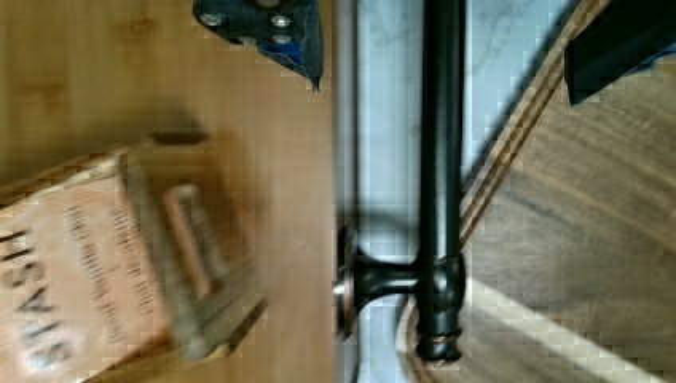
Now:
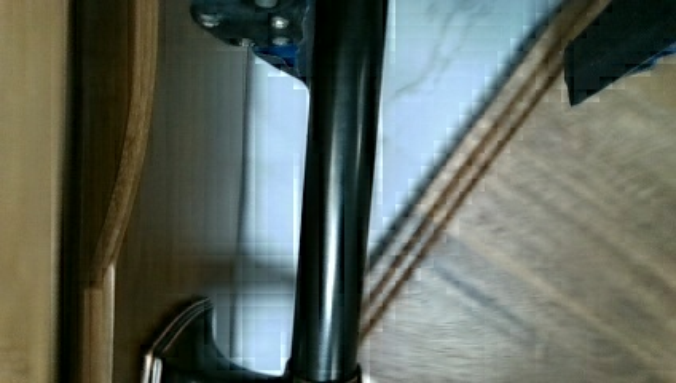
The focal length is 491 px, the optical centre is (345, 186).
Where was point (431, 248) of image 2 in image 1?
[502, 180]
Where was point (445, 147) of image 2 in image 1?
[506, 108]
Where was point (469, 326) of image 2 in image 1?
[535, 231]
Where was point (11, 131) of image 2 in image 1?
[304, 116]
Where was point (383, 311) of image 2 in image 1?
[473, 229]
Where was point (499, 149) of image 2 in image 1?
[544, 105]
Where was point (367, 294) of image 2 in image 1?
[461, 218]
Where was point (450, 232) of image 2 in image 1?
[515, 167]
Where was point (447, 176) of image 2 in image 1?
[510, 128]
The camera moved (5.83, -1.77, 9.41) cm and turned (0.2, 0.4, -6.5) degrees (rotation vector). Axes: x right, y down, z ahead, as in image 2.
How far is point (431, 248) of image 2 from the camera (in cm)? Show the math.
Match in image 1: (502, 180)
Lens distortion: small
Without the rotation = (502, 180) rotated by (-0.2, -0.4, 6.5) degrees = (498, 199)
Parallax in x = 498 - 431 = 67 px
Pixels from centre = 498 - 345 = 153 px
Depth = (focal length * move right - pixels from centre * move ahead) / parallax = (491 * 5.83 - 153 * 9.41) / 67 = (2862.53 - 1439.73) / 67 = 1422.8 / 67 = 21.2 cm
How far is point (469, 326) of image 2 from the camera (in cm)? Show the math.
Match in image 1: (535, 231)
Lens distortion: small
Without the rotation = (535, 231) rotated by (-0.2, -0.4, 6.5) degrees = (525, 254)
Parallax in y = 254 - 326 = -72 px
Pixels from centre = 254 - 186 = 68 px
Depth = (focal length * move down - pixels from centre * move ahead) / parallax = (491 * (-1.77) - 68 * 9.41) / (-72) = (-869.07 - 639.88) / (-72) = -1508.95 / (-72) = 21.0 cm
